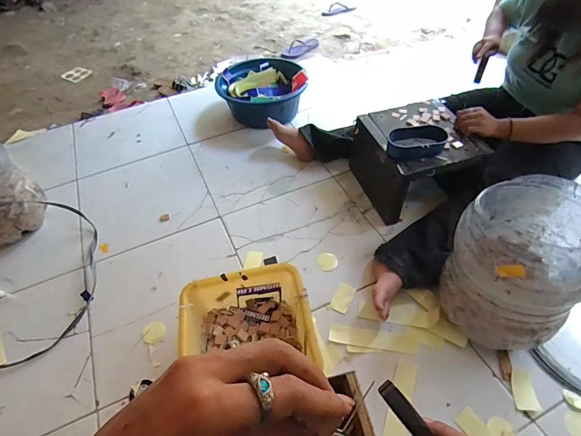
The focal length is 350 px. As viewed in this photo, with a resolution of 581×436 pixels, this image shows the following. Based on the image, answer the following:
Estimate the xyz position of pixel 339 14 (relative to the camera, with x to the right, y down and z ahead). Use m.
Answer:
(0.281, -1.161, 1.975)

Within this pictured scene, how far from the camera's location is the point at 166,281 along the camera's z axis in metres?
0.92

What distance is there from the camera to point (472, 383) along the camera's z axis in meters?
0.73

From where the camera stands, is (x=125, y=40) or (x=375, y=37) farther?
(x=125, y=40)

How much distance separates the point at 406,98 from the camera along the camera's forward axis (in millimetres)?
1372

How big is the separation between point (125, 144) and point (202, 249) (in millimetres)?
588

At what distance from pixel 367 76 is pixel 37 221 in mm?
1335

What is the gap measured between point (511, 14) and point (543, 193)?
644 mm

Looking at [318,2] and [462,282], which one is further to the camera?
[318,2]

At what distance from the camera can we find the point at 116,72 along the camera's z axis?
6.321ft

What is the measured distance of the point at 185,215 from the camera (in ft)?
3.49

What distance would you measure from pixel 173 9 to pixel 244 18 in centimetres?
52.3

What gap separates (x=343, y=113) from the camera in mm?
1350

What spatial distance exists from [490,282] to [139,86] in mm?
1785

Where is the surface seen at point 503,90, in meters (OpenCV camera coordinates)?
(0.667, -0.401, 1.087)

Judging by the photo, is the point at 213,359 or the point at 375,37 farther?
the point at 375,37

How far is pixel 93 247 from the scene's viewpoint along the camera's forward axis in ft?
3.27

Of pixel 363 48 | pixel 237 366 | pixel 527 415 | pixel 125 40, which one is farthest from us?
pixel 125 40

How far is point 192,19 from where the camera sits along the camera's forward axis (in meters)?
2.12

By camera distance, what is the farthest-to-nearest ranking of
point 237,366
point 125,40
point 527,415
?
1. point 125,40
2. point 527,415
3. point 237,366

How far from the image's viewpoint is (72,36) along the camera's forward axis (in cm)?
226.5

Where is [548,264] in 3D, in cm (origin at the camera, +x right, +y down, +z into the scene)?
(40.2, 7.2, 54.1)

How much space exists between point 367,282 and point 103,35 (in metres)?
2.25
